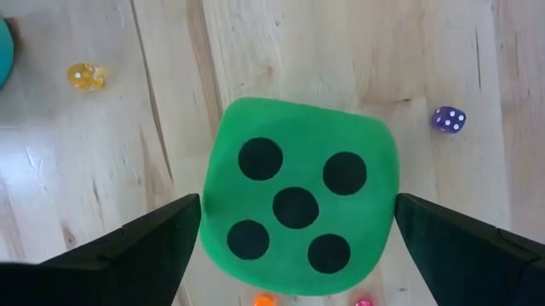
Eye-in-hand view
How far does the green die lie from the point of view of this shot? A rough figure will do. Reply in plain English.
About 109 mm from the camera.
